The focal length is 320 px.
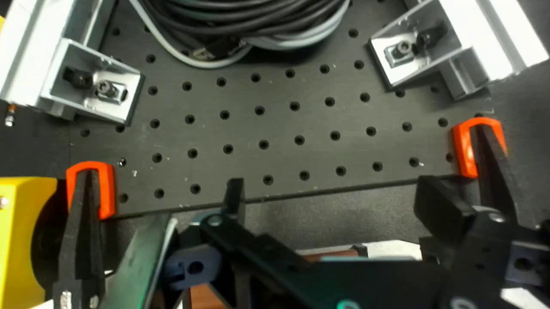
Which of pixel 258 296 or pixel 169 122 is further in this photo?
pixel 169 122

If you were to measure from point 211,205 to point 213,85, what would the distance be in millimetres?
91

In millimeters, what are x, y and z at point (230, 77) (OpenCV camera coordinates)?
(-35, -60, 241)

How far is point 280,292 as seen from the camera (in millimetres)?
80

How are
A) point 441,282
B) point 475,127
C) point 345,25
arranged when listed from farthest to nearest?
point 345,25 → point 475,127 → point 441,282

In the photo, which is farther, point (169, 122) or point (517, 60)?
point (169, 122)

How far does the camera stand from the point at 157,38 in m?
0.235

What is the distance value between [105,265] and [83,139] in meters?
0.093

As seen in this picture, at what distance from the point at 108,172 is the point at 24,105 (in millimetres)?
64

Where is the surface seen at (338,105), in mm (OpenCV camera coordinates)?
(47, -38, 236)

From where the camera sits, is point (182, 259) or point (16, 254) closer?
point (182, 259)

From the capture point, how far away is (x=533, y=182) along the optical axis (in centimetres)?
22.5

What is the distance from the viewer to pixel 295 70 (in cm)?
24.1

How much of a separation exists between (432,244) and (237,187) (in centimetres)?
16.0

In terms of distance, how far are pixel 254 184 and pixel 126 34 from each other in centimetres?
15.4

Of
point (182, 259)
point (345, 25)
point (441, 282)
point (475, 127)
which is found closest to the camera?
point (441, 282)

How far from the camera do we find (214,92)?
24.0 centimetres

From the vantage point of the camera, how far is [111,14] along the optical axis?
248 millimetres

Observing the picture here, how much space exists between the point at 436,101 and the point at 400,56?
0.146ft

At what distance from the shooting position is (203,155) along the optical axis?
233mm

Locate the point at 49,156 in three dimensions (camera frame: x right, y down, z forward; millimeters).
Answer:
(-168, 0, 234)

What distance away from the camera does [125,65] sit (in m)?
0.226

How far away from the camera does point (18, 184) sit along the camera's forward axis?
0.610 feet
